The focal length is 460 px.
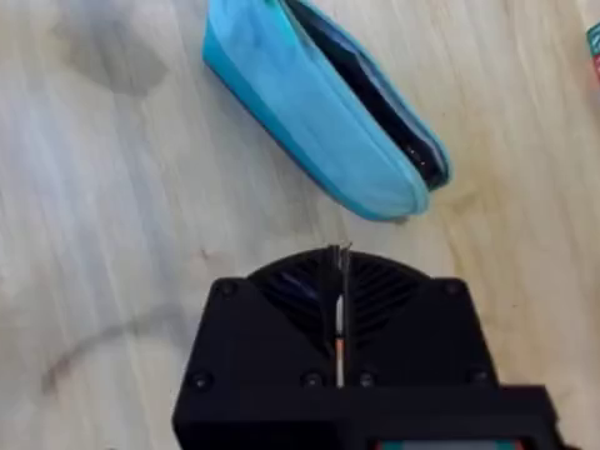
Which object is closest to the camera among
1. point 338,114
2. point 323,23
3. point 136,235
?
point 323,23

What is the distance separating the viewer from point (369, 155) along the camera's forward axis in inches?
13.46

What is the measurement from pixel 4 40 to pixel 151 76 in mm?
109

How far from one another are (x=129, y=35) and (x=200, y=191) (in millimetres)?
142

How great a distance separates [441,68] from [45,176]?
0.357 m

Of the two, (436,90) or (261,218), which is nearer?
(261,218)

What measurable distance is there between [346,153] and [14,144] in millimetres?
251

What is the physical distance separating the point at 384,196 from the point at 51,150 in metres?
0.259

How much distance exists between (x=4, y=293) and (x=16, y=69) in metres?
0.170

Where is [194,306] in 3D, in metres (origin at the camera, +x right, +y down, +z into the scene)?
(-0.083, 0.065, 0.371)

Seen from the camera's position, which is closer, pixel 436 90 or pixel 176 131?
pixel 176 131

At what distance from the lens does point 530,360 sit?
42.4 centimetres

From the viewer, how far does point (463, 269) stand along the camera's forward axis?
0.418 meters

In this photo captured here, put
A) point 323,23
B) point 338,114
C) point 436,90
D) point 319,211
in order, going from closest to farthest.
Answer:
1. point 323,23
2. point 338,114
3. point 319,211
4. point 436,90

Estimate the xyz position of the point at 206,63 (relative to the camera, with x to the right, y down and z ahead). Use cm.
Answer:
(-7.6, -13.4, 38.4)

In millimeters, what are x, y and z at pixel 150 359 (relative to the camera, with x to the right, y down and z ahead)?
(-113, 103, 361)

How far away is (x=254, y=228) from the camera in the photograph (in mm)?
386

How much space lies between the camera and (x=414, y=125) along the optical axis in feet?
1.059

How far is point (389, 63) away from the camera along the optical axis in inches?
16.67

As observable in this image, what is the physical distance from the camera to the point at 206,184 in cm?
38.3

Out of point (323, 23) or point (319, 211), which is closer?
point (323, 23)

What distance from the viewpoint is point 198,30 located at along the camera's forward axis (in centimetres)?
39.6

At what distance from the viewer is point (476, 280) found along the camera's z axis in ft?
1.376
